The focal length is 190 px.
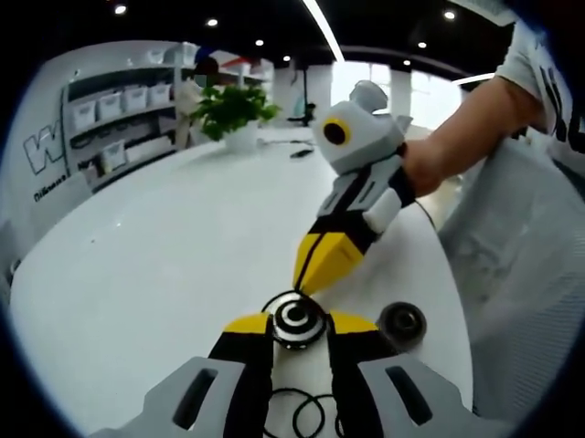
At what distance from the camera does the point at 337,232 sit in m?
0.14

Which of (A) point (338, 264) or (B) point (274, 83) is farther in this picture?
(B) point (274, 83)

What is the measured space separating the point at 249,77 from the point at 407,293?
13.150 ft

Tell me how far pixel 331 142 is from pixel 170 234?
0.26 metres

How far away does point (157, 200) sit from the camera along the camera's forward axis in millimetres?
367

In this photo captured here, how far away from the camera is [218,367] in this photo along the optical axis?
5.5 centimetres

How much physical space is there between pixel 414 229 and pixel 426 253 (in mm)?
54

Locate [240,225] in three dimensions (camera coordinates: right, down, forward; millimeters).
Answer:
(-79, 2, 266)

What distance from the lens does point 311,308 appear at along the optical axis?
0.420 ft

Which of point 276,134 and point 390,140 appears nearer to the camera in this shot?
point 390,140

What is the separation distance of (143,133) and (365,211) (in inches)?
114.33

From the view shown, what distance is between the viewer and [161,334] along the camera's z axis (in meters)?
0.12

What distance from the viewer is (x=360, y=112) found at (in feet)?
0.47

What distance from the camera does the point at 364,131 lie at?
14.8 centimetres

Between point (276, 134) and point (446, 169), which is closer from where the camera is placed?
point (446, 169)

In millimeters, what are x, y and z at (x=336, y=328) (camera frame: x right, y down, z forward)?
(20, 53, 87)

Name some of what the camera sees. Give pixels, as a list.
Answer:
- thin black rubber ring [271,304]

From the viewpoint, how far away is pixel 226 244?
231 millimetres
